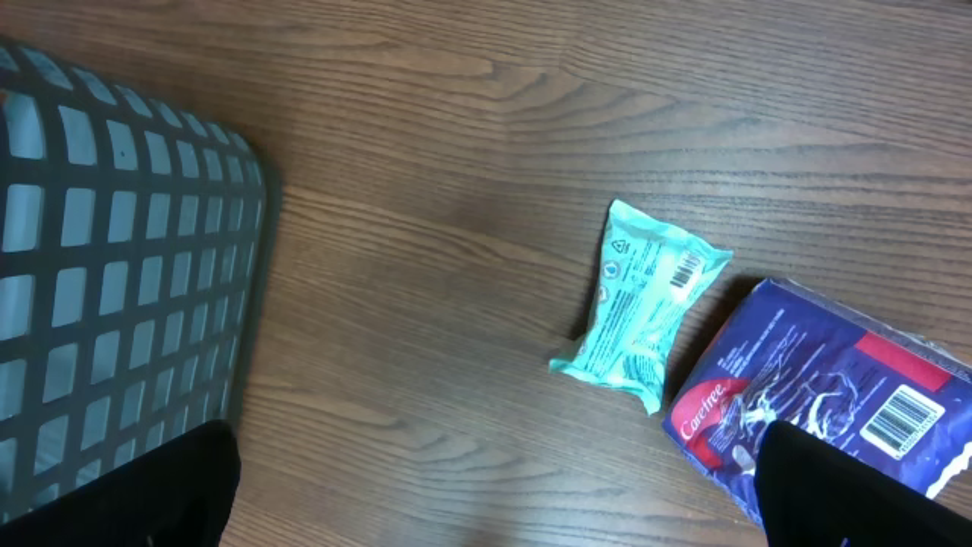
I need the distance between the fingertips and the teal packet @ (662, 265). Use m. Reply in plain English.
Close to 0.263 m.
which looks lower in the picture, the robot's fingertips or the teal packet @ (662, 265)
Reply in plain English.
In the picture, the robot's fingertips appear lower than the teal packet @ (662, 265).
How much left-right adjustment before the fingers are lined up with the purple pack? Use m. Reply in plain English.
I'd say 0.177 m right.
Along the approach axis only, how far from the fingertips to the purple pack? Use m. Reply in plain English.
Around 0.149 m to go.
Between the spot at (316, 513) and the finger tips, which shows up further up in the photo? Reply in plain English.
In the photo, the finger tips appear further up.
